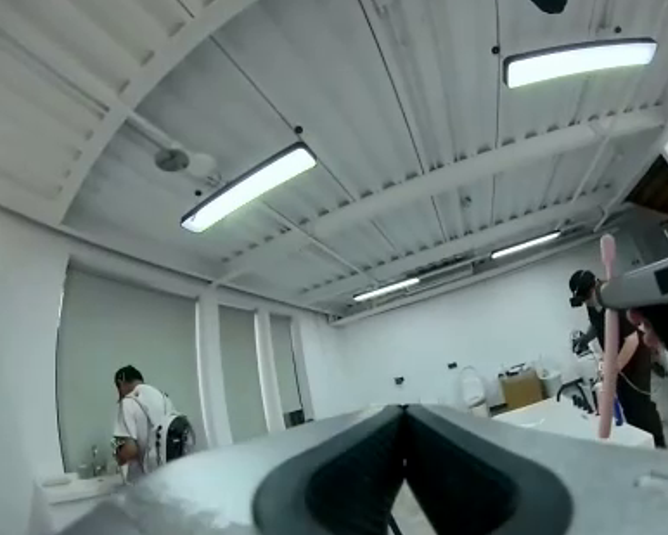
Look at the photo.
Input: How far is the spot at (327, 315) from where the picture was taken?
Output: 5.02 m
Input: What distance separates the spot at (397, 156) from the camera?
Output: 2.05 m
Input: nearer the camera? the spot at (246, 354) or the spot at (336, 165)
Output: the spot at (336, 165)
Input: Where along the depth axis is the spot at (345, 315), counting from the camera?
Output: 4.79 m
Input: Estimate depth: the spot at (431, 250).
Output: 3.69 m
